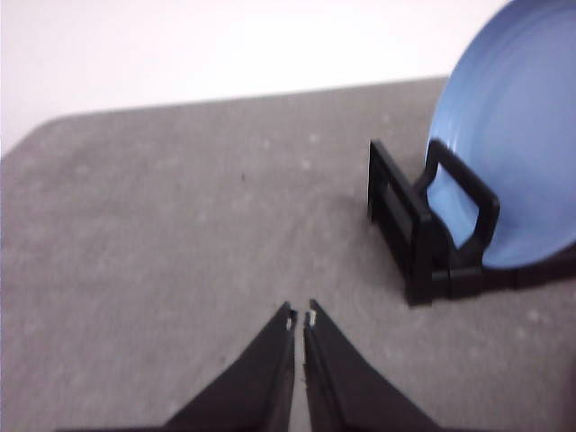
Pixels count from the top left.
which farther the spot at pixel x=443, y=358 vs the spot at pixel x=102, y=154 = The spot at pixel x=102, y=154
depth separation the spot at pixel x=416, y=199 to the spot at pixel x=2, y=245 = 0.134 m
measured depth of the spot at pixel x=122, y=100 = 0.703 m
